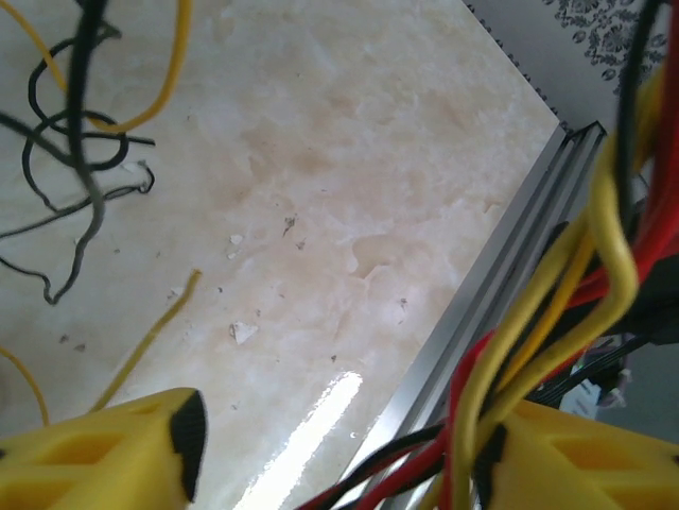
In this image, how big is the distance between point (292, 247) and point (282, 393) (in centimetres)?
9.2

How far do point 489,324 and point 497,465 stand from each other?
0.907 ft

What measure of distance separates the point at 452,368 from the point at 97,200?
25.5 centimetres

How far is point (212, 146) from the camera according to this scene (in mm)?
270

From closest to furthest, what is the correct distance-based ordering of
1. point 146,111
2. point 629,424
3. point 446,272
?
point 146,111, point 446,272, point 629,424

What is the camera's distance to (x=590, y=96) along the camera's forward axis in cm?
53.4

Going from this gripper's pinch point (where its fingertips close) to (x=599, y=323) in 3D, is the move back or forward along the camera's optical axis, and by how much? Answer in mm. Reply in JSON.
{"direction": "back", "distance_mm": 32}

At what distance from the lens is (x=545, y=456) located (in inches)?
2.50

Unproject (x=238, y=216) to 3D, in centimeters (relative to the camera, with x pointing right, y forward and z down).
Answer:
(-5.9, 26.3, -2.7)

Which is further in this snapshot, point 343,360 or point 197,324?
point 343,360

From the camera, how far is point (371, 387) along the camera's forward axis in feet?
0.886

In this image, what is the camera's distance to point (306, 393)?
248 mm

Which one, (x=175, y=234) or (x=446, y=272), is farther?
(x=446, y=272)

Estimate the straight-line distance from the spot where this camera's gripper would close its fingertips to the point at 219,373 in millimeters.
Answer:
152

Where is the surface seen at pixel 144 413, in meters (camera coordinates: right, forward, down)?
(-0.035, 0.078, 0.029)

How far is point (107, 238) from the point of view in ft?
0.732

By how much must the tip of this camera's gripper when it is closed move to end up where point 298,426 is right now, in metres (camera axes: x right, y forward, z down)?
(-0.020, 0.146, 0.062)

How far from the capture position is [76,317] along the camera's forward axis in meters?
0.205

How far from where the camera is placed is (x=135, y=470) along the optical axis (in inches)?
2.45

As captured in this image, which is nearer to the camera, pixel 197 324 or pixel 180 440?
pixel 180 440

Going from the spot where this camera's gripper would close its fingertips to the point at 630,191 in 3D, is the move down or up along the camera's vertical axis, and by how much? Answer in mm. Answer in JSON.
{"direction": "up", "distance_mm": 43}

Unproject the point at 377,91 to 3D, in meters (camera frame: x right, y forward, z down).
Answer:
(0.039, 0.362, -0.145)

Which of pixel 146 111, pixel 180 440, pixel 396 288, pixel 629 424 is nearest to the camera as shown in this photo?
pixel 180 440

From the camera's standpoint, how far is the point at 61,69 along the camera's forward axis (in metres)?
0.238

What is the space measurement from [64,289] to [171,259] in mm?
54

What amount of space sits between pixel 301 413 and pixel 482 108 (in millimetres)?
355

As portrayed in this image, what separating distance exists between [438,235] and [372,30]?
204mm
